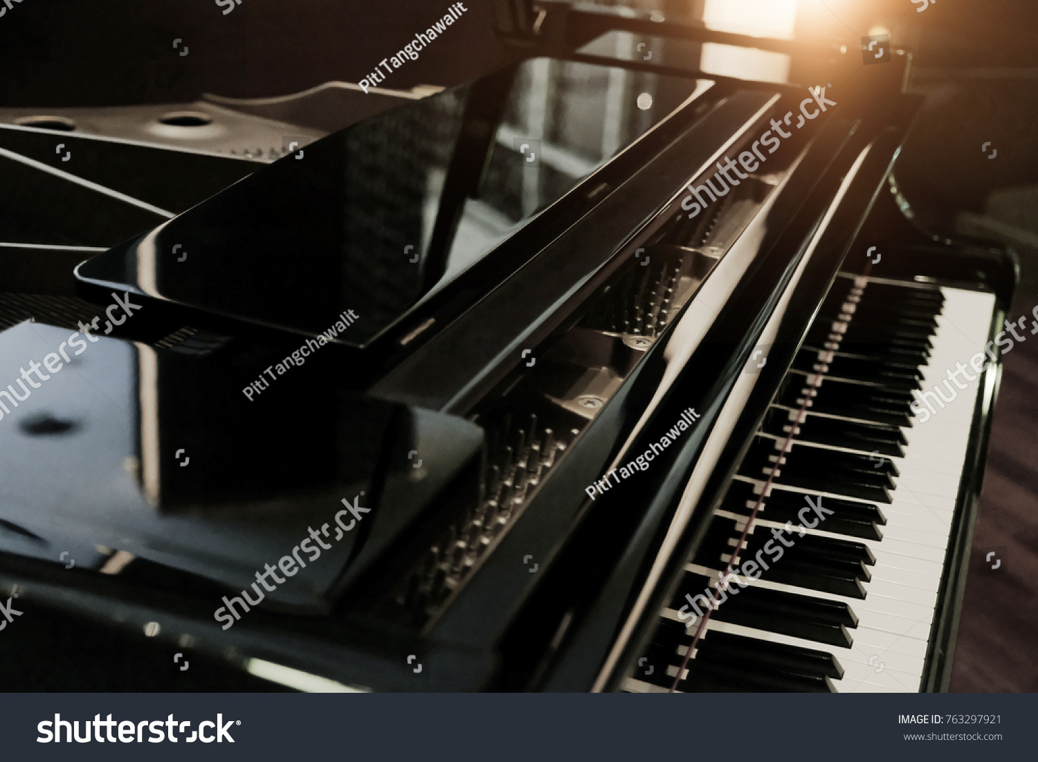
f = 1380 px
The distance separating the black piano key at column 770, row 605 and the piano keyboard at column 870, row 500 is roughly 13.4 centimetres.
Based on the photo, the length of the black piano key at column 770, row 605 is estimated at 10.0 centimetres.
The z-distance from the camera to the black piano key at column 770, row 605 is 75.0 centimetres.
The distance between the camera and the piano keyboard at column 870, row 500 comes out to 84.6 centimetres.
